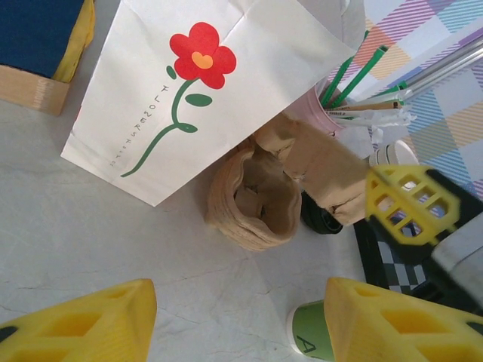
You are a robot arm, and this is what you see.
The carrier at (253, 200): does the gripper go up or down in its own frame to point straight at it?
down
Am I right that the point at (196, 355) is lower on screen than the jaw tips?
yes
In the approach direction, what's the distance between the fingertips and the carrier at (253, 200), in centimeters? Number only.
26.9
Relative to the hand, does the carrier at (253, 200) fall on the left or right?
right
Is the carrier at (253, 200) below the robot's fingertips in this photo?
no
